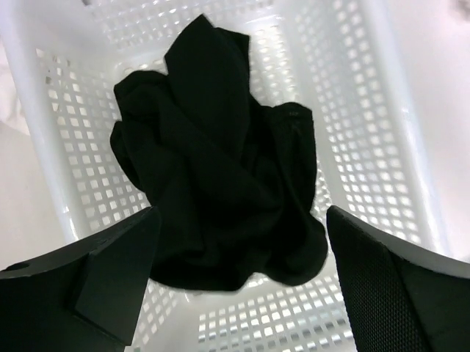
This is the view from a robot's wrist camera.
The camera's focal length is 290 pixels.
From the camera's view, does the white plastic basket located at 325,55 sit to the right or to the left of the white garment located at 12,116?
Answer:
right
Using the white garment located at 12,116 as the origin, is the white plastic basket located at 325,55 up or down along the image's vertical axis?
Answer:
up
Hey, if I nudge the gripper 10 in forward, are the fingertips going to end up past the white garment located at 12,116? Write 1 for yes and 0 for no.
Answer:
1
